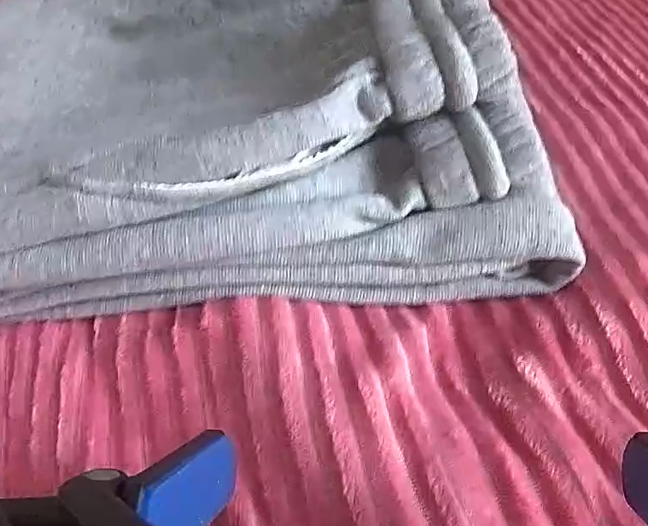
Question: How far is it from the surface at (376, 135) over to the surface at (594, 2), in inches?
Answer: 11.6 in

Question: is the camera less than 30 in away from the surface at (594, 2)
(Y/N)
Answer: Y

Question: depth from camera for the surface at (571, 460)
Measure in inches.
Answer: 7.6 in

Question: What's the range from the camera to the surface at (376, 135), in inches?
Answer: 10.0 in

Question: Based on this photo, what's the distance between the surface at (81, 465) and the surface at (571, 460), in inches?
Answer: 6.7 in

Question: which of the surface at (606, 375) and the surface at (61, 89) does the camera see from farther away
Answer: the surface at (61, 89)

Question: Where along the depth axis is the surface at (81, 465), counting from the camera, in inches?
Answer: 8.2 in

